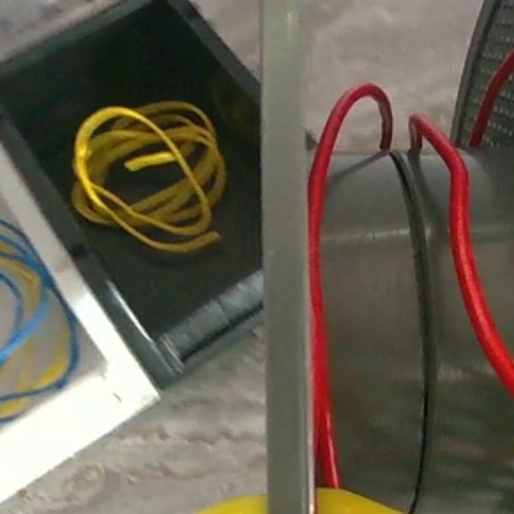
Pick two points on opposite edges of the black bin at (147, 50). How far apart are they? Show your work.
Physical size ≈ 18.1 cm
Opposite edges: (76, 23), (254, 322)
Size in pixels = √((254 − 76)² + (322 − 23)²) = 348 px
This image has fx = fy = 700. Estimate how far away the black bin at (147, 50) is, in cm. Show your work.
Distance from the camera = focal length × physical size / size in pixels = 700 × 18.1 / 348 = 36.4 cm
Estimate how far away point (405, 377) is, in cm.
11.4
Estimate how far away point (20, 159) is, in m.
0.32
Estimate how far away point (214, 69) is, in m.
0.35
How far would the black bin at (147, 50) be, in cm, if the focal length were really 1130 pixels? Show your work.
Distance from the camera = focal length × physical size / size in pixels = 1130 × 18.1 / 348 = 58.8 cm
